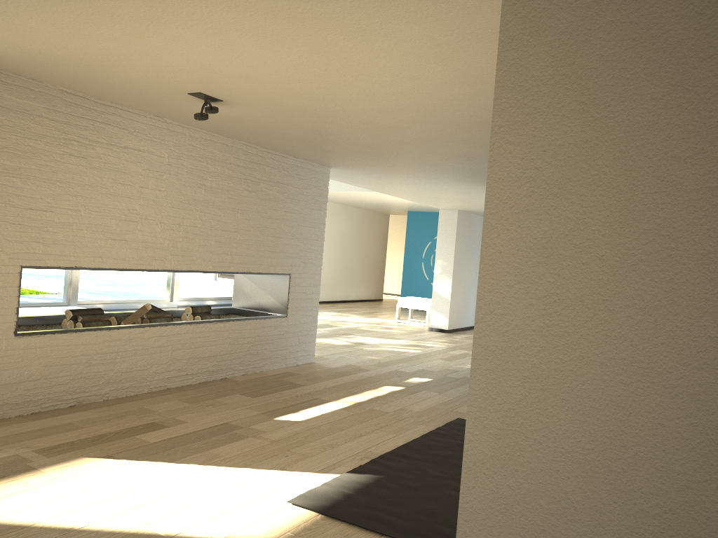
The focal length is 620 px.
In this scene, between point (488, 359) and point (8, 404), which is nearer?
point (488, 359)

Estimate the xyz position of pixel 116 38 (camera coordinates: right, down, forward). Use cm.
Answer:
(-105, -96, 270)

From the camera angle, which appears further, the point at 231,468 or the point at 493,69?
the point at 231,468

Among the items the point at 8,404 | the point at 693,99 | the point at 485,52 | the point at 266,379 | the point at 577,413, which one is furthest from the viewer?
the point at 266,379

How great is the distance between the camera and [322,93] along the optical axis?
333 centimetres

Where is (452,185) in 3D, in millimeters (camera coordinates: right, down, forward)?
(1021, -826, 6780)

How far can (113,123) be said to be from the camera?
4.03 m

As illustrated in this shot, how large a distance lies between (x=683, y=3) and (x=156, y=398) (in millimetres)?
3920

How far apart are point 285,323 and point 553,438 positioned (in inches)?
174

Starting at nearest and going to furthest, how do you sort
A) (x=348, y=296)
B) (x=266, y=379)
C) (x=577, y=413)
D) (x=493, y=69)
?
1. (x=577, y=413)
2. (x=493, y=69)
3. (x=266, y=379)
4. (x=348, y=296)

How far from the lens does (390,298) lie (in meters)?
16.9

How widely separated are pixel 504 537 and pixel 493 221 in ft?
2.62

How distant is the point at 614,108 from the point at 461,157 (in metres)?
3.56

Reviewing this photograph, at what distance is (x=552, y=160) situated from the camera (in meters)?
1.53

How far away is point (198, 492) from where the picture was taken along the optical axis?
2.75 meters

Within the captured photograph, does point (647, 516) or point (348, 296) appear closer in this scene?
point (647, 516)

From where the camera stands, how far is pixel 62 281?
27.1ft

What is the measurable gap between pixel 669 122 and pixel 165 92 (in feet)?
9.61

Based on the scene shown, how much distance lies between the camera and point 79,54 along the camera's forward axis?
9.81 ft

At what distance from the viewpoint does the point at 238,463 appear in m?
3.15

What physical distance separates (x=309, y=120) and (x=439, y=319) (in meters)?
6.28

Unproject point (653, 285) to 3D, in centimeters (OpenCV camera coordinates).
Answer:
(67, 6, 141)

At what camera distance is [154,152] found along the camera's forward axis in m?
4.33
